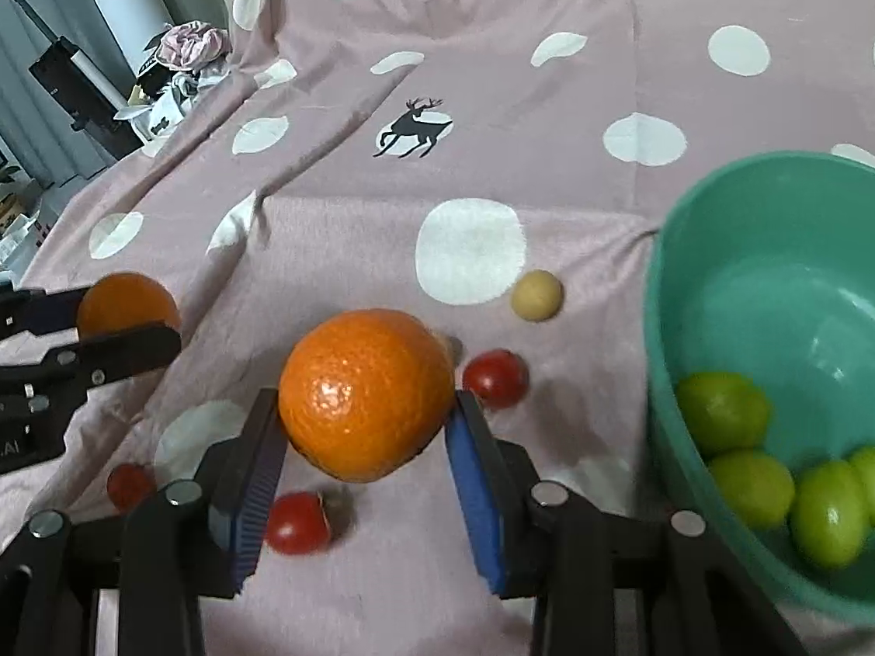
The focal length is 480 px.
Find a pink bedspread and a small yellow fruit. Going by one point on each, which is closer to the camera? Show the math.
Pink bedspread: pixel (456, 99), depth ≈ 42.9 cm
Small yellow fruit: pixel (538, 292), depth ≈ 23.2 cm
Comparison: 23.2 < 42.9
Closer to the camera: small yellow fruit
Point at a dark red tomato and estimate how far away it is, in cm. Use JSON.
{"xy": [296, 527], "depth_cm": 18.0}
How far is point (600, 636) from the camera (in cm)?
4.4
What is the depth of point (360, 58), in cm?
57.1
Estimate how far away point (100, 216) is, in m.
0.461
